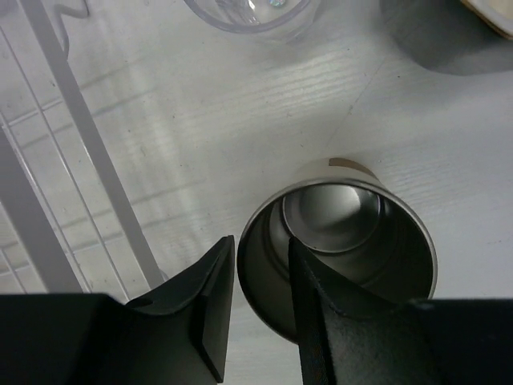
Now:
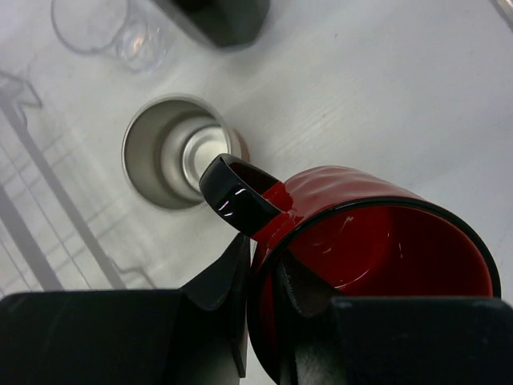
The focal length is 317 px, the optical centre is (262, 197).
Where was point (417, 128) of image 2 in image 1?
out of view
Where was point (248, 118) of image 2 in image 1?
[403, 165]
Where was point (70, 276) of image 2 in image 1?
[100, 267]
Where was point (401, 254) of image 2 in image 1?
moved
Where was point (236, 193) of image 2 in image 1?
moved
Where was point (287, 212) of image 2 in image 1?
moved
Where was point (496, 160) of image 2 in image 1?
out of view
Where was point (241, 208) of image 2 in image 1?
moved
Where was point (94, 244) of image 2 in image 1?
[138, 243]
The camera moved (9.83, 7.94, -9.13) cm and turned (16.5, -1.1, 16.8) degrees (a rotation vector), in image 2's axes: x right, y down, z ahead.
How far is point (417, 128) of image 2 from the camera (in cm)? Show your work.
In image 1: out of view, so can't triangulate
Depth ≈ 25.6 cm
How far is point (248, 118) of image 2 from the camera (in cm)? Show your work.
In image 1: (403, 165)
Lens distortion: small
Corrected for the turn = (403, 165) rotated by (-16.5, 1.1, -16.8) degrees = (407, 215)
Shift in x = 407 − 248 = 159 px
Pixels from centre = 407 − 262 = 145 px
Depth = (focal length × move right − pixels from centre × move ahead) ÷ shift = (317 × 9.83 − 145 × (-9.13)) ÷ 159 = (3116.11 − (-1323.85)) ÷ 159 = 4439.96 ÷ 159 = 27.9 cm
